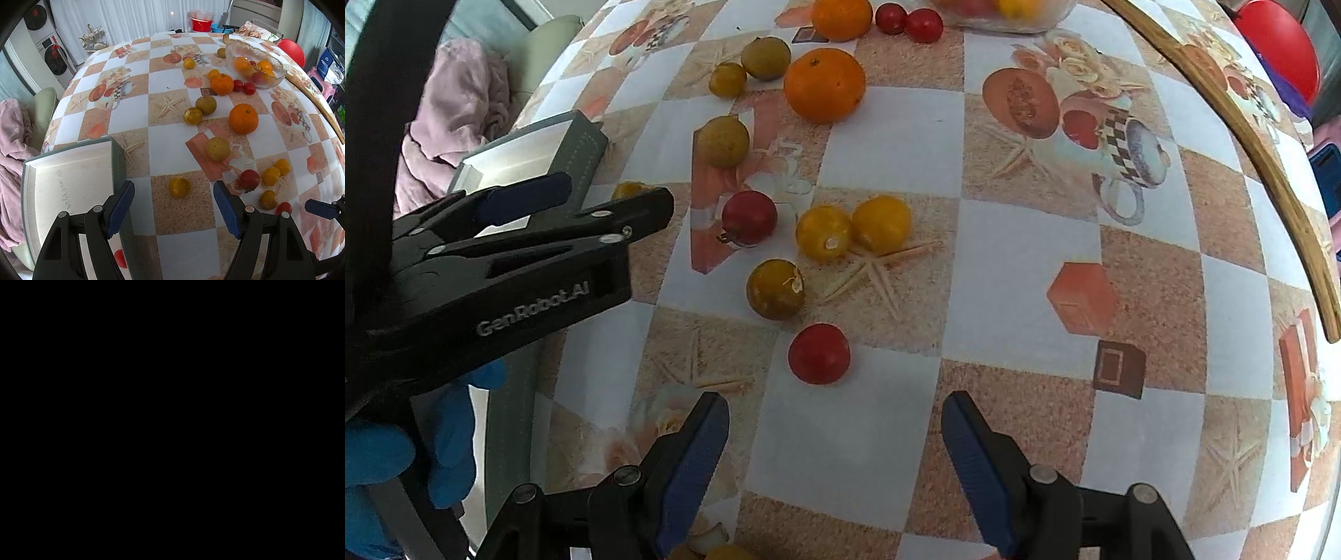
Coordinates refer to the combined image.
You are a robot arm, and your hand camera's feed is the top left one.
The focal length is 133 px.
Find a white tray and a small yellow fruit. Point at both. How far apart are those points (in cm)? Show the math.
White tray: pixel (65, 183), depth ~ 13.9 cm
Small yellow fruit: pixel (179, 187), depth ~ 12.1 cm
Offset across the image ~ 16.2 cm
Depth offset = 13.9 - 12.1 = 1.8 cm
Total distance = sqrt(offset across the image**2 + depth offset**2) = sqrt(16.2**2 + 1.8**2) = 16.3 cm
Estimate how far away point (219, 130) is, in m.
0.163
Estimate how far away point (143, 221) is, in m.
0.124
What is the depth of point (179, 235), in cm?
11.6
